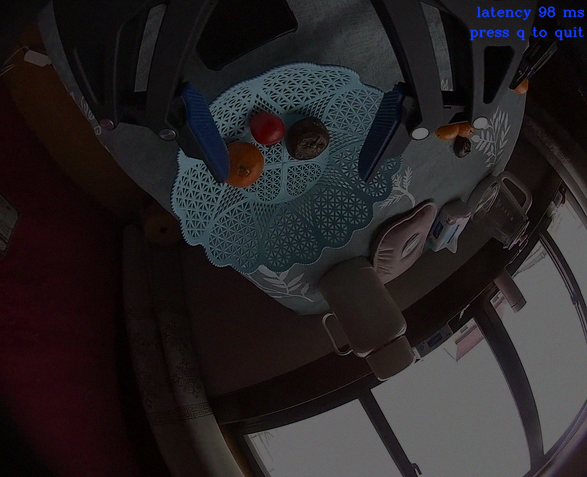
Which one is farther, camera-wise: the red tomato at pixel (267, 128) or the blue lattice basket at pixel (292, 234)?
the blue lattice basket
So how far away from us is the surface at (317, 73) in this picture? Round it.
13 cm
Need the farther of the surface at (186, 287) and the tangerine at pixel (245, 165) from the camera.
the surface at (186, 287)
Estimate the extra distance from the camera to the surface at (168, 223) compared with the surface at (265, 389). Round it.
26 cm
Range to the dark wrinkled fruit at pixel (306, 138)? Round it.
18 cm
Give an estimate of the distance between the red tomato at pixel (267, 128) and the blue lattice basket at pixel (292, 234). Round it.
14 cm
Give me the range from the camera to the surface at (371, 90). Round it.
14 cm
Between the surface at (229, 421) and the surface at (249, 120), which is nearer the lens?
the surface at (249, 120)
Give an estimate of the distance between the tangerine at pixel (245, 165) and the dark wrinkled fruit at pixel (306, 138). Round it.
6 cm
